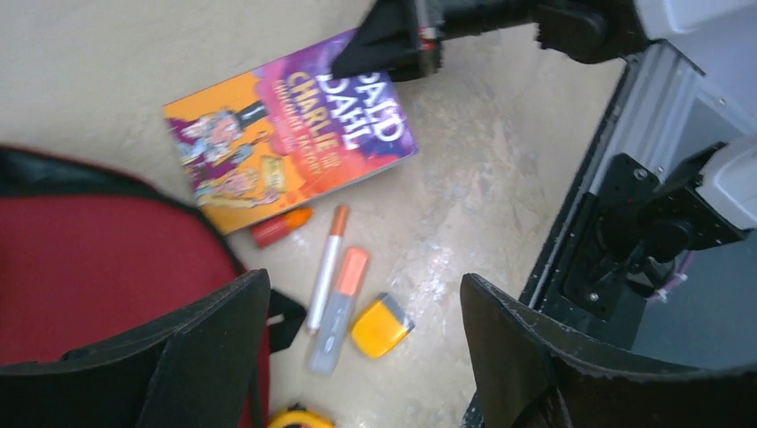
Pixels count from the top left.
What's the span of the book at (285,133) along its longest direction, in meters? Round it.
0.19 meters

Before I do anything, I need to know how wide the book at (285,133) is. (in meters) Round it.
0.12 meters

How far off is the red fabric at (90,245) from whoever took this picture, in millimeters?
266 millimeters

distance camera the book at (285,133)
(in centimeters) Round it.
32 centimeters

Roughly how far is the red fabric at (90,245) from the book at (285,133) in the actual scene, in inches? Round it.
6 inches

